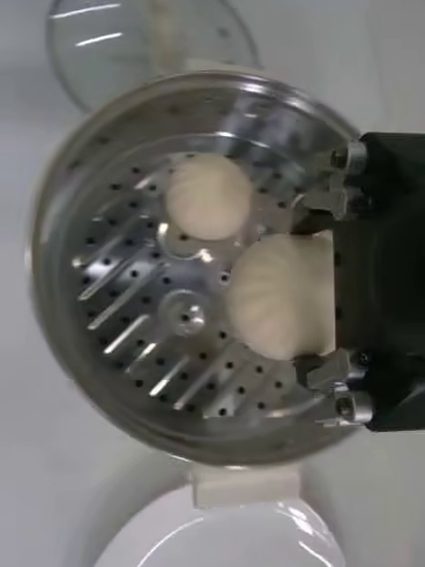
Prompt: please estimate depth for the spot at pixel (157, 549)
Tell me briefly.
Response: 0.408m or so.

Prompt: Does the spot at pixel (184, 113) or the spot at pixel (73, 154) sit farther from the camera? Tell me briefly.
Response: Farther: the spot at pixel (184, 113)

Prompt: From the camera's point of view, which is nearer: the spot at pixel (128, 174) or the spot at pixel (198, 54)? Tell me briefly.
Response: Looks like the spot at pixel (128, 174).

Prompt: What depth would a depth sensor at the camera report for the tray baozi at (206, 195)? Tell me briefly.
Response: 0.315m or so.

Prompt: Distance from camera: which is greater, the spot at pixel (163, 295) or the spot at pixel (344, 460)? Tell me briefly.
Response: It would be the spot at pixel (344, 460).

